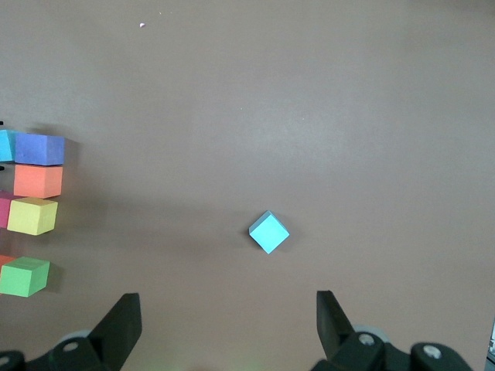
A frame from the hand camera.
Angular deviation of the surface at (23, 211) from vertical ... 90°
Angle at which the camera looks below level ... 85°
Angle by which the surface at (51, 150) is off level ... 89°
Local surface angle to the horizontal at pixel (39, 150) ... 2°
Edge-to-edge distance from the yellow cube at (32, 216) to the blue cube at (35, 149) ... 7 cm
